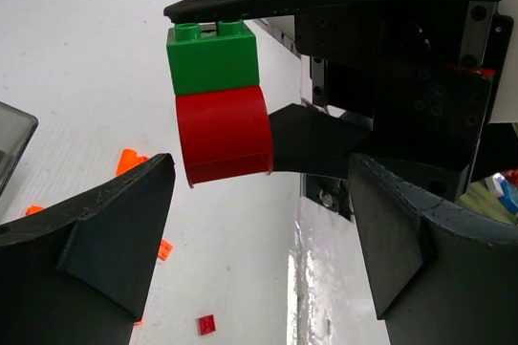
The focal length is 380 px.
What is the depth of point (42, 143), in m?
0.342
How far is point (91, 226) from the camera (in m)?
0.085
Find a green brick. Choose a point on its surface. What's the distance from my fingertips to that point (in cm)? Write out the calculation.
Where the fingertips would meet: at (258, 161), depth ≈ 14.9 cm
Green brick: at (218, 60), depth ≈ 13.1 cm
Forward = object depth − fingertip depth = 13.1 − 14.9 = -1.8 cm
Right of the fingertips ≈ -1.3 cm
Down from the fingertips ≈ -3.7 cm
Distance = √(forward² + right² + down²) = √((-1.8)² + (-1.3)² + (-3.7)²) = 4.3 cm
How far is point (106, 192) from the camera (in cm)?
10.2
